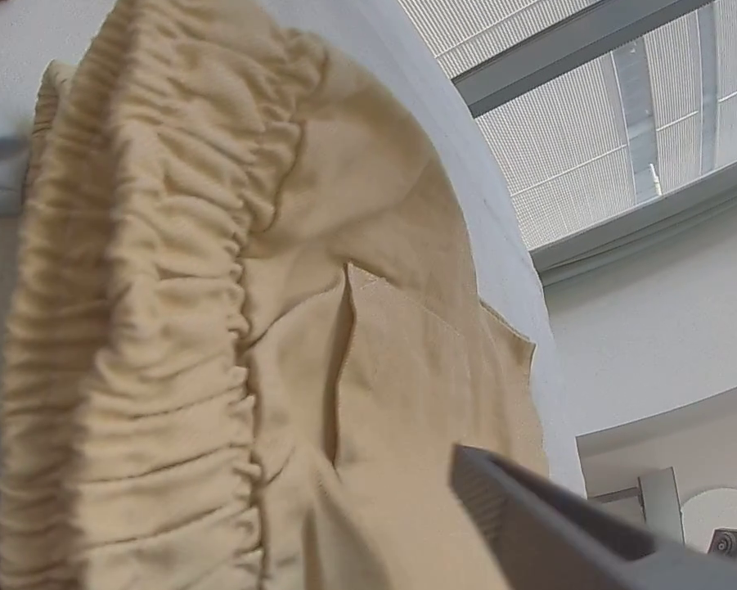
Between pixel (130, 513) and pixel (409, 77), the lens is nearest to pixel (130, 513).
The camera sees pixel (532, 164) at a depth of 167 centimetres.
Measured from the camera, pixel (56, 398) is 4 centimetres away.
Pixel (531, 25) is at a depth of 124 centimetres.
